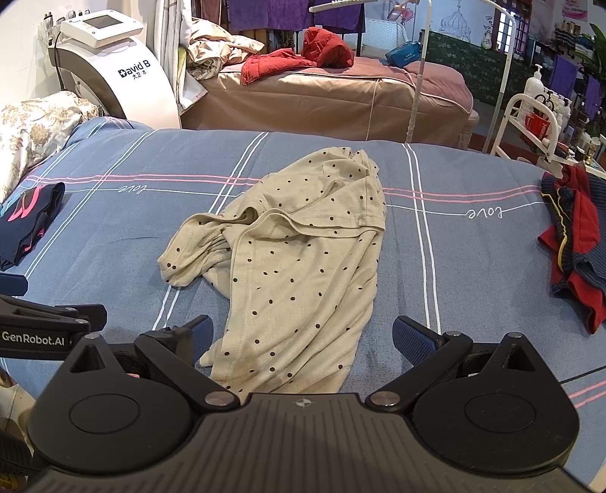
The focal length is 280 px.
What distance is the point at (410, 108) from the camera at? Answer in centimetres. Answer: ~102.3 centimetres
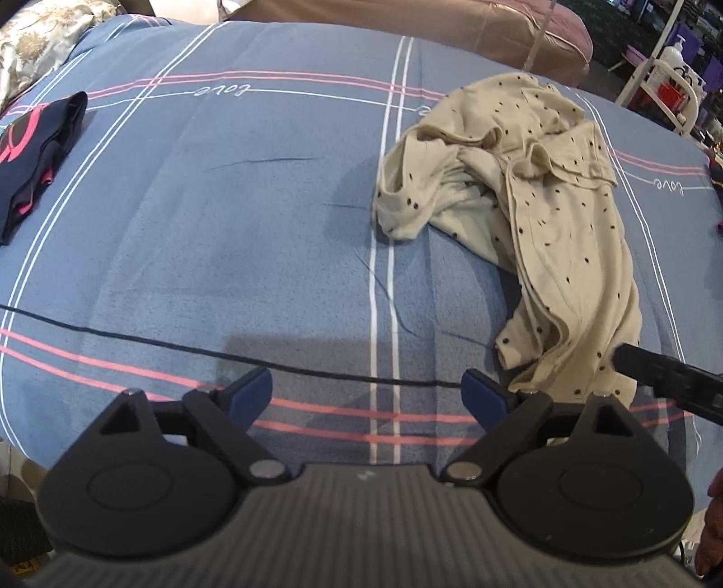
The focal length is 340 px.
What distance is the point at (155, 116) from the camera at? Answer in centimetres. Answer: ~27.5 centimetres
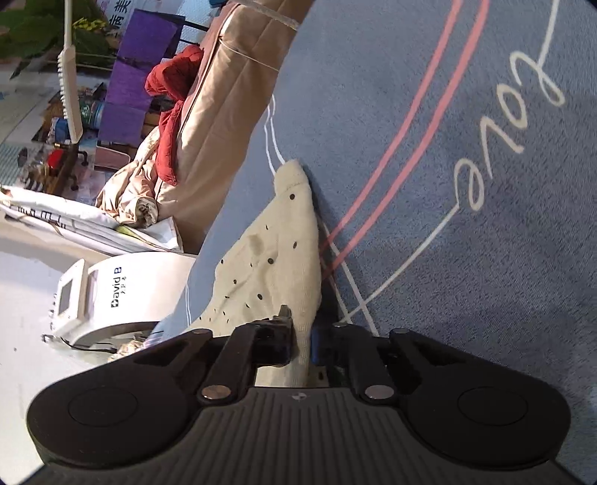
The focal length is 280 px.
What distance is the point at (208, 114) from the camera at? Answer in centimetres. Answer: ~85.1 centimetres
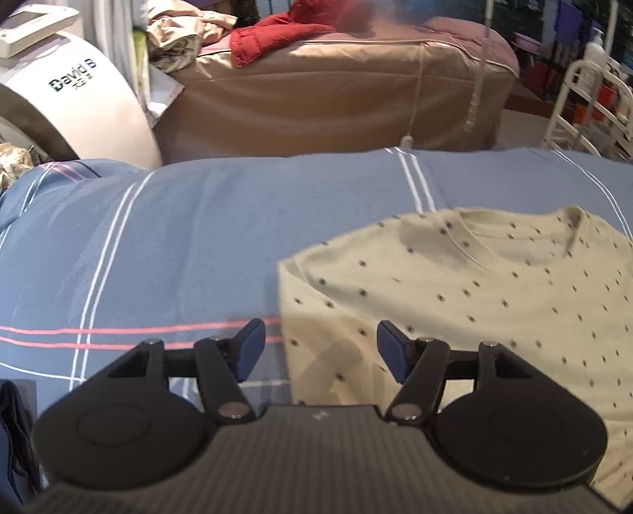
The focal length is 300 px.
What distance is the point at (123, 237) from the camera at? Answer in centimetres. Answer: ~25.0 centimetres
